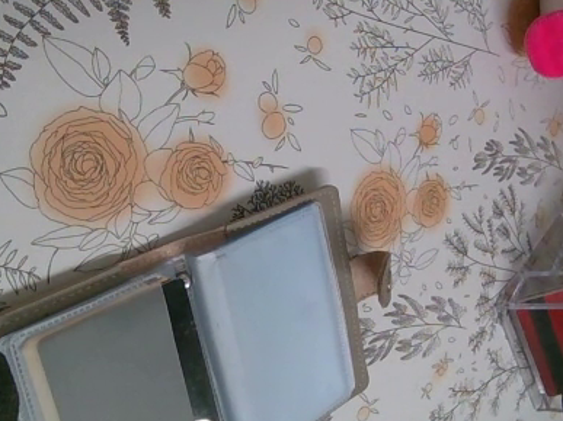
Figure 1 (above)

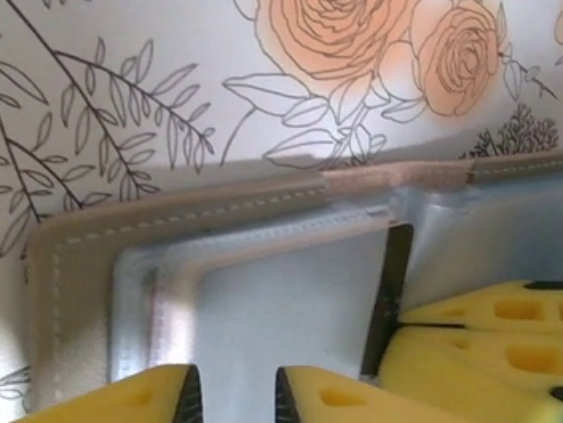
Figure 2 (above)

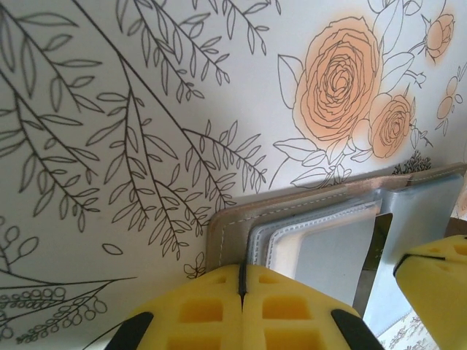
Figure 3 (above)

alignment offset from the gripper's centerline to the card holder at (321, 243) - 0.03 metres to the right, then 0.00 metres up.
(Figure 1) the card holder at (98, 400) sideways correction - 0.06 metres to the left.
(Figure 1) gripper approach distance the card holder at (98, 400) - 0.07 metres.
